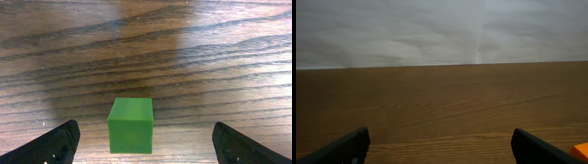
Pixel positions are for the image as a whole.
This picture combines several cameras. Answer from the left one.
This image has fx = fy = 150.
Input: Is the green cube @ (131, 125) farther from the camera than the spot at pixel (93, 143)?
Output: no
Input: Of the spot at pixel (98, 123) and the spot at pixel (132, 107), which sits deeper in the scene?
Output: Between the spot at pixel (98, 123) and the spot at pixel (132, 107), the more distant from the lens is the spot at pixel (98, 123).
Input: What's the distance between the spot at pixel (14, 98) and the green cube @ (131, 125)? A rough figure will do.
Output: Between the spot at pixel (14, 98) and the green cube @ (131, 125), the distance is 9 centimeters.
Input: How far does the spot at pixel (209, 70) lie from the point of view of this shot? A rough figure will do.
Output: Along the camera's viewing axis, the spot at pixel (209, 70) is 10 centimeters out.
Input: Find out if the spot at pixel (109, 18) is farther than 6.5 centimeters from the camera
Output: yes
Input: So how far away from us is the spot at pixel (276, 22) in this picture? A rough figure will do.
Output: Looking through the camera, the spot at pixel (276, 22) is about 9 centimeters away.
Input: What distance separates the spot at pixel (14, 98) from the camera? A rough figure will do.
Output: In this image, the depth of the spot at pixel (14, 98) is roughly 11 centimeters.
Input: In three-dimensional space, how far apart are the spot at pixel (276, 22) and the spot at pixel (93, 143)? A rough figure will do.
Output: distance from the spot at pixel (276, 22) to the spot at pixel (93, 143) is roughly 15 centimeters
